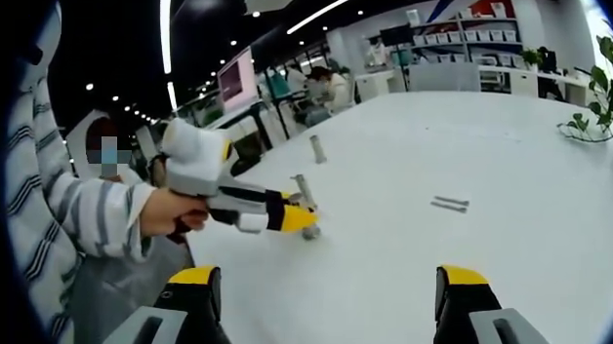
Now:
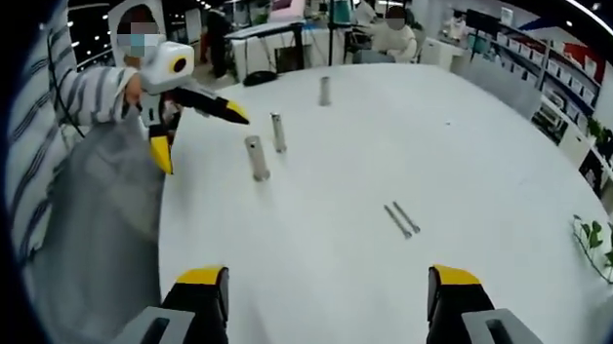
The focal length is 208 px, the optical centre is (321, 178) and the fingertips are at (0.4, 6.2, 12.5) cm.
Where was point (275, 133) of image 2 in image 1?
[305, 193]
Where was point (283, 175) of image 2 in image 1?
[331, 227]
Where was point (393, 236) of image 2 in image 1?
[455, 217]
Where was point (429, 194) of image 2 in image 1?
[454, 178]
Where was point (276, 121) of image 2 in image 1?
[301, 181]
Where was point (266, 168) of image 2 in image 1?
[314, 224]
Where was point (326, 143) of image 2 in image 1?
[349, 186]
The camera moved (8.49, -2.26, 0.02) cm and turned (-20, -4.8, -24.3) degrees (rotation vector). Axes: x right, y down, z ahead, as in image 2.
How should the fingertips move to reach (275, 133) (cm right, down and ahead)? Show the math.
Match in image 1: (305, 193)
Lens distortion: small
Corrected for the turn = (305, 193) rotated by (20, 4.8, 24.3) degrees = (333, 117)
Disparity in x = 333 − 275 = 58 px
Pixels from centre = 333 − 321 = 12 px
Depth = (focal length × move right − pixels from centre × move ahead) ÷ disparity = (208 × 8.49 − 12 × 0.02) ÷ 58 = (1765.92 − 0.24) ÷ 58 = 1765.68 ÷ 58 = 30.4 cm
Right of the camera ≈ -6.9 cm
Down from the camera ≈ -6.8 cm
Offset = (right, down, depth) − fingertips = (-6.9, -6.8, 30.4) − (0.4, 6.2, 12.5) = (-7.3, -13.0, 17.9) cm
Between the fingers? no
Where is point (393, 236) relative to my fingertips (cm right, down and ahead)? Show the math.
Match in image 1: (455, 217)
Lens distortion: too large to triangulate
Depth ≈ 21.9 cm
Right of the camera ≈ 8.2 cm
Down from the camera ≈ 6.5 cm
Offset = (right, down, depth) − fingertips = (8.2, 6.5, 21.9) − (0.4, 6.2, 12.5) = (7.8, 0.3, 9.4) cm
Between the fingers? no
